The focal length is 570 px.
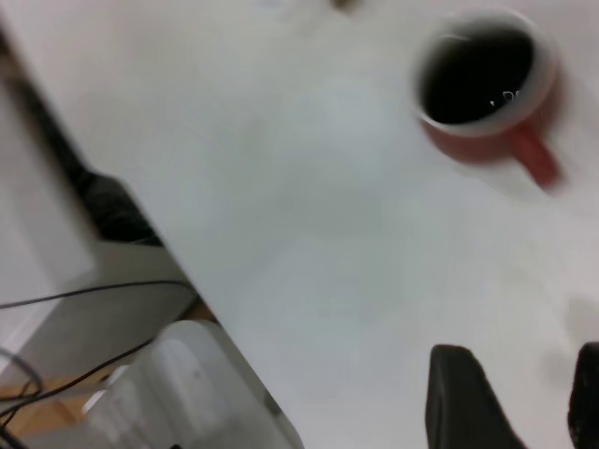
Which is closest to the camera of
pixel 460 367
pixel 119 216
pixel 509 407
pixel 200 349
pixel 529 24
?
pixel 460 367

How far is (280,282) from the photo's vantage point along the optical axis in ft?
1.658

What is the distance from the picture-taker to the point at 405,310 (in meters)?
0.452

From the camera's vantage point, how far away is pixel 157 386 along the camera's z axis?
96.5 centimetres

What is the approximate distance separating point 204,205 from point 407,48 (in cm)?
23.4

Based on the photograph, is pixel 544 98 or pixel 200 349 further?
pixel 200 349

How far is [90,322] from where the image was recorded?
0.991 meters

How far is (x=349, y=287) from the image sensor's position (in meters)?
0.475

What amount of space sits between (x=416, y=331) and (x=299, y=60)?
262 mm

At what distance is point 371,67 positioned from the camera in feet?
1.599

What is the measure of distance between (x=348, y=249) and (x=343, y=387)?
11.4 cm

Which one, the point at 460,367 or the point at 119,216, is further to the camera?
the point at 119,216

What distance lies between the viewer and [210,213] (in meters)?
0.548

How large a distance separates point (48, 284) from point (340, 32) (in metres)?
0.603

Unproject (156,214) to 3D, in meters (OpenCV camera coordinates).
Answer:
(-0.139, -0.015, 0.577)

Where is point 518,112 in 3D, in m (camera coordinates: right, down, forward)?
(0.139, -0.072, 0.356)

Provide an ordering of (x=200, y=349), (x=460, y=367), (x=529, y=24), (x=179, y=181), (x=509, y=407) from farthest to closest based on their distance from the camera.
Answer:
(x=200, y=349)
(x=179, y=181)
(x=509, y=407)
(x=529, y=24)
(x=460, y=367)

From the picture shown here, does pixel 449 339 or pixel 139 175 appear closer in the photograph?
pixel 449 339

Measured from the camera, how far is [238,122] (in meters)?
0.545

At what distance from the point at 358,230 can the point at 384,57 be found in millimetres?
148

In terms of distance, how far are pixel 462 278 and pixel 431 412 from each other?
1.083 ft

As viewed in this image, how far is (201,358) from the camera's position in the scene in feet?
3.067

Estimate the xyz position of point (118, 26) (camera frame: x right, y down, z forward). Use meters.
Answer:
(-0.193, -0.223, 0.632)
